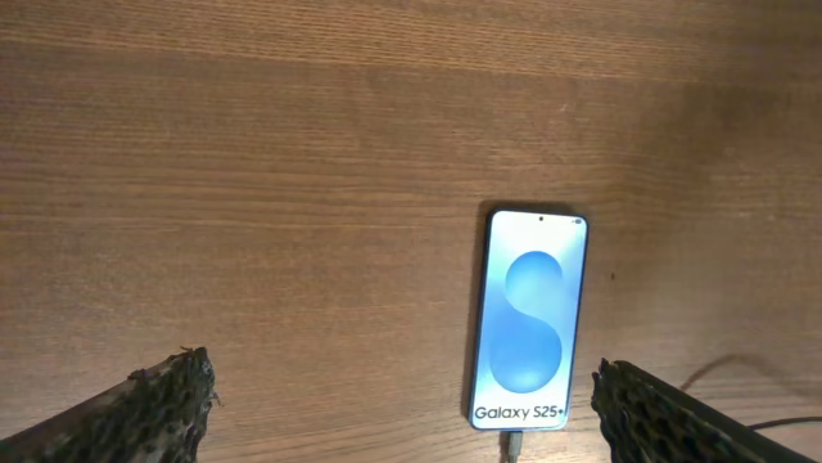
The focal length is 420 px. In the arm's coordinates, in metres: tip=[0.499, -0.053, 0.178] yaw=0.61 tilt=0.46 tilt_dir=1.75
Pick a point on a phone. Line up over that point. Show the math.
Phone: pixel (534, 239)
Spot straight below the gripper: (353, 272)
Error right in the picture ≈ 0.125 m
Error up in the picture ≈ 0.022 m
Picture right, in the arm's axes = (cos(yaw), sin(yaw)) = (cos(0.61), sin(0.61)) = (0.820, 0.573)
Picture up, in the arm's axes = (-sin(yaw), cos(yaw)) = (-0.573, 0.820)
Move = error right × picture right + error up × picture up = 0.125 × (0.820, 0.573) + 0.022 × (-0.573, 0.820) = (0.090, 0.090) m
New position = tip + move = (0.499, -0.053) + (0.090, 0.090) = (0.589, 0.037) m
Distance to move = √(0.090² + 0.090²) = 0.127 m
Lined up before the move (within 0.02 m)? 0.127 ≥ 0.02, so no
